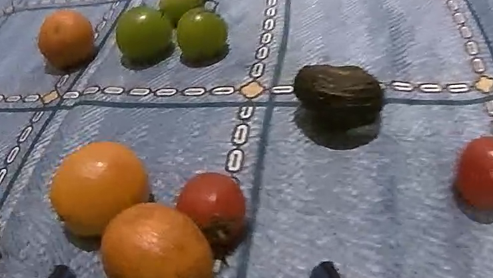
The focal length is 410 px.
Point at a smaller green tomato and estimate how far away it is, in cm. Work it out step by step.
Position in the image: (203, 31)
Edges: (176, 35), (227, 35)
Size in the image = 227 - 176 = 51 px
True size ≈ 2.9 cm
Depth = focal length × true size / size in the image = 410 × 2.9 / 51 = 23.3 cm
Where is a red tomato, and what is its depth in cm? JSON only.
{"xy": [488, 170], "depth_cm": 12.3}
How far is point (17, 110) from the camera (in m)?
0.24
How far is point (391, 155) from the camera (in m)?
0.16
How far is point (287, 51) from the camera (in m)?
0.23
